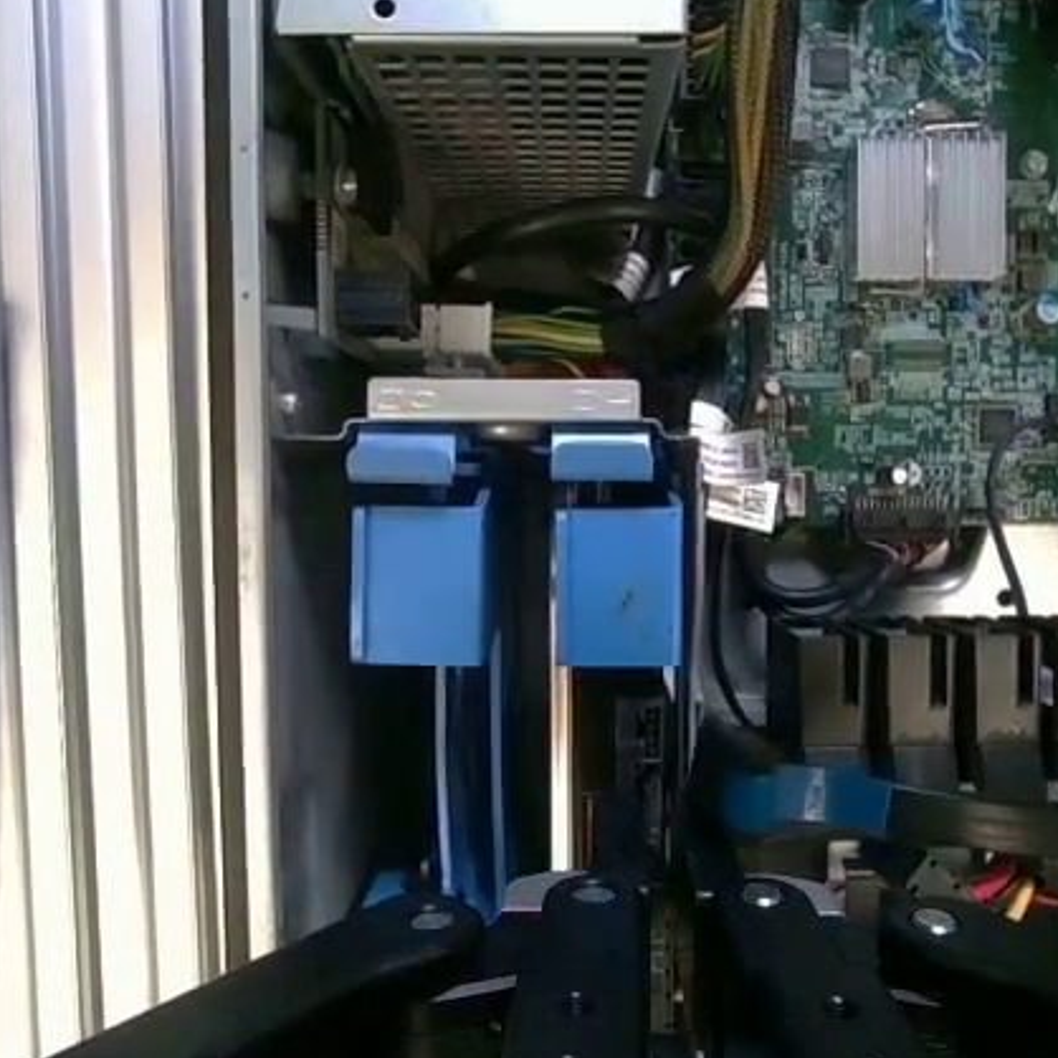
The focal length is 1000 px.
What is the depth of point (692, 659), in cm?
17.2
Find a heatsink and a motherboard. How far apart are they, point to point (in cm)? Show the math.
Heatsink: pixel (927, 188), depth ~ 28.9 cm
Motherboard: pixel (995, 256), depth ~ 28.8 cm
Offset across the image ~ 2.8 cm
Depth offset = 28.9 - 28.8 = 0.1 cm
Distance = sqrt(offset across the image**2 + depth offset**2) = sqrt(2.8**2 + 0.1**2) = 2.8 cm
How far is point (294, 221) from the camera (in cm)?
17.1
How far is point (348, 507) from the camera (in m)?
0.176
